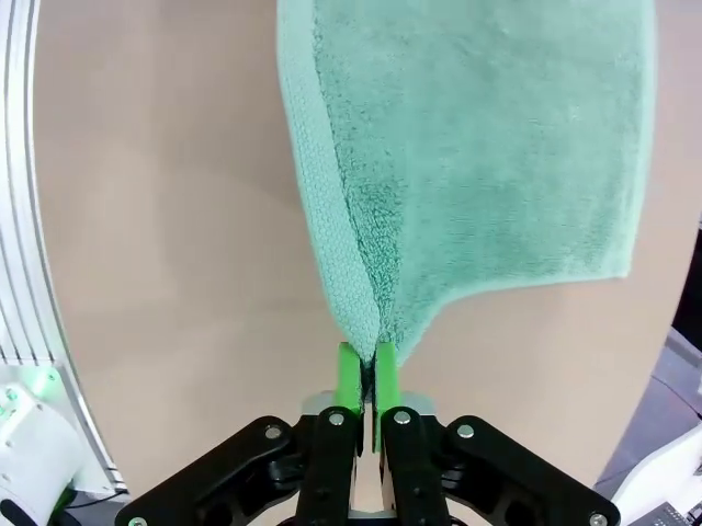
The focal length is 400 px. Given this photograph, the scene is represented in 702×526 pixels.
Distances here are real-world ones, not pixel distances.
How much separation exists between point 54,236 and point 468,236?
0.283 meters

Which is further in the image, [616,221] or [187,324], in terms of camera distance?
[616,221]

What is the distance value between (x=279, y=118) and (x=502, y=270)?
18.7 cm

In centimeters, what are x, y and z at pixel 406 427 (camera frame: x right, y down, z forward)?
(1.4, 4.2, 10.1)

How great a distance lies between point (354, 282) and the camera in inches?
5.26

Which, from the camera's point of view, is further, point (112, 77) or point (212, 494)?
point (112, 77)

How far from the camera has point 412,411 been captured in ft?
0.351

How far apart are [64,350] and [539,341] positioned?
0.510 meters

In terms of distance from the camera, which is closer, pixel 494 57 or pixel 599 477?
pixel 494 57

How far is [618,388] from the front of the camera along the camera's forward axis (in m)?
0.373

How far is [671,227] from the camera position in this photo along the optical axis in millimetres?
305

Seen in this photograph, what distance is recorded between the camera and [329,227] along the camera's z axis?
13.4 cm

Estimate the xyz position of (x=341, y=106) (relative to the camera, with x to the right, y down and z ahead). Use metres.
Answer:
(-0.006, -0.089, 0.203)

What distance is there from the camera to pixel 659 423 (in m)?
1.945

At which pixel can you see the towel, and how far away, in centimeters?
(494, 144), 24.2 centimeters

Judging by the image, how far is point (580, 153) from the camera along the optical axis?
0.257 m

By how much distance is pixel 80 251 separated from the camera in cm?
22.1

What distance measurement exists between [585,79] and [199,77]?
0.867 ft
